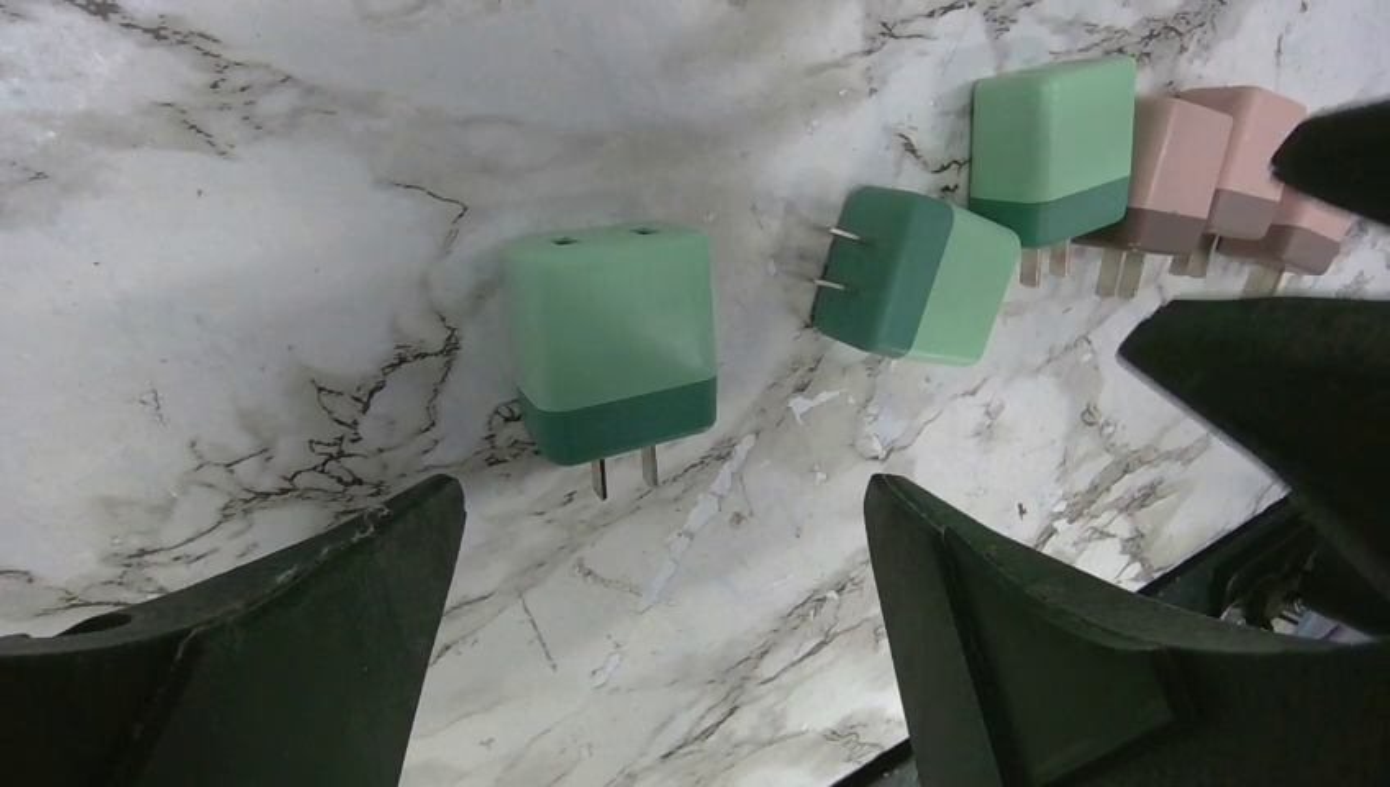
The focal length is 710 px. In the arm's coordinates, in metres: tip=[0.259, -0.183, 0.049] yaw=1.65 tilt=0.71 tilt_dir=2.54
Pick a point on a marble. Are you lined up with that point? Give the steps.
Marble: pixel (282, 163)
Going straight down, the gripper lands at: (600, 431)
Gap right in the image: about -0.060 m
Gap up in the image: about 0.066 m
Image right, in the arm's axes = (cos(yaw), sin(yaw)) = (cos(1.65), sin(1.65)) = (-0.079, 0.997)
Image up, in the arm's axes = (-sin(yaw), cos(yaw)) = (-0.997, -0.079)
Move = gap right * image right + gap up * image up = -0.060 * (-0.079, 0.997) + 0.066 * (-0.997, -0.079) = (-0.061, -0.065) m
New position = tip + move = (0.259, -0.183) + (-0.061, -0.065) = (0.198, -0.248) m
Distance to move = sqrt((-0.061)^2 + (-0.065)^2) = 0.089 m
Lined up (within 0.02 m)? 0.089 >= 0.02, so no
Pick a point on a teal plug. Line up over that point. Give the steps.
Teal plug: pixel (610, 291)
Going straight down, the gripper lands at: (600, 431)
Gap right in the image: about -0.007 m
Gap up in the image: about 0.042 m
Image right, in the arm's axes = (cos(yaw), sin(yaw)) = (cos(1.65), sin(1.65)) = (-0.079, 0.997)
Image up, in the arm's axes = (-sin(yaw), cos(yaw)) = (-0.997, -0.079)
Move = gap right * image right + gap up * image up = -0.007 * (-0.079, 0.997) + 0.042 * (-0.997, -0.079) = (-0.041, -0.010) m
New position = tip + move = (0.259, -0.183) + (-0.041, -0.010) = (0.218, -0.193) m
Distance to move = sqrt((-0.041)^2 + (-0.010)^2) = 0.042 m
Lined up to begin with (within 0.02 m)? 0.042 >= 0.02, so no
